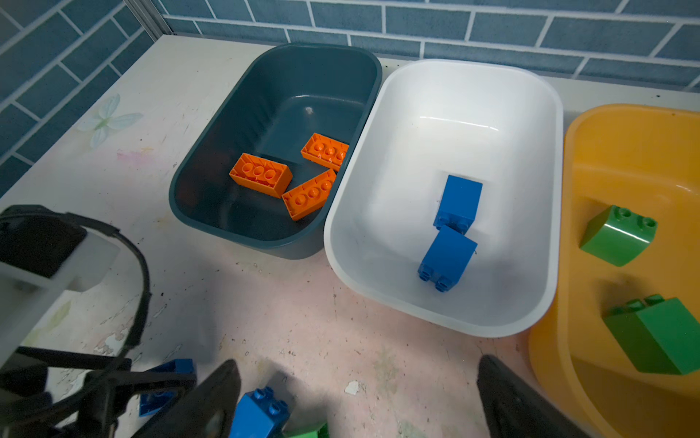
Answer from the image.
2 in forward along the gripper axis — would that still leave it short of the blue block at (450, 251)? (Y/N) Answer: Y
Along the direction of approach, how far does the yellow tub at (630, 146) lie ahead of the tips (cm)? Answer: About 17.1 cm along the axis.
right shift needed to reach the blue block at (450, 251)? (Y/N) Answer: Y
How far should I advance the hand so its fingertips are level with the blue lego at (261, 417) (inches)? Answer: Something like 1.6 in.
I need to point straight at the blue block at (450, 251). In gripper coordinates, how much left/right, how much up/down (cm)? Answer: Go 8.2 cm to the right and 2.2 cm down.
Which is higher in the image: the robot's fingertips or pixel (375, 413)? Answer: In the image, the robot's fingertips appear higher than pixel (375, 413).
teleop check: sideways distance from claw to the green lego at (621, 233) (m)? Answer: It's 0.220 m to the right.
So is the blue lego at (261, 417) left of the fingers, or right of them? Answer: Hmm, left.
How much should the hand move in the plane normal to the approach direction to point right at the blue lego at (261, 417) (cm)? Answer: The in-plane displacement from the gripper axis to the blue lego at (261, 417) amounts to 6.8 cm to the left and 10.8 cm down.
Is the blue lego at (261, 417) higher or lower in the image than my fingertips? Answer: In the image, the blue lego at (261, 417) appears lower than the fingertips.
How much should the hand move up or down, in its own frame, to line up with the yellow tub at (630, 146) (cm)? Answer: Go 4.9 cm up.
